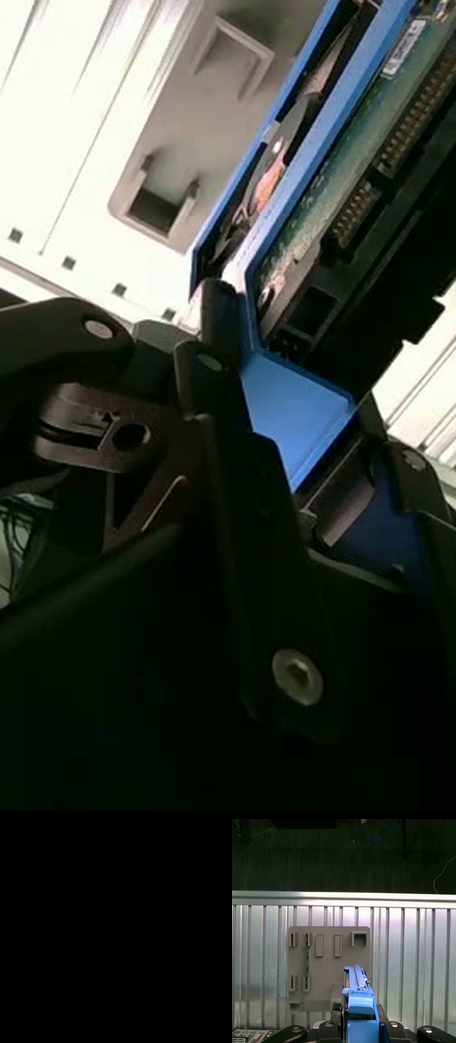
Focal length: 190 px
Operator: In terms of depth, which comes first from the camera: pixel [333, 1034] or the grey fixture plate at [329, 959]?
Robot: pixel [333, 1034]
Operator: Tell me if pixel [415, 903] is nearer to the camera than 30 cm.
Robot: No.
Operator: between pixel [348, 828] and pixel [271, 942] which is further from camera
Robot: pixel [348, 828]
Operator: What's the depth to pixel [406, 984], in centimeters? Just the number.
Robot: 47.5
Operator: From the camera's point of view, is pixel [282, 947] or pixel [369, 887] farther away?
Robot: pixel [369, 887]
Operator: Measure how far pixel [271, 942] and the grey fixture plate at [329, 959] are from each other. Use centimeters. Just the number.
Robot: 15.7
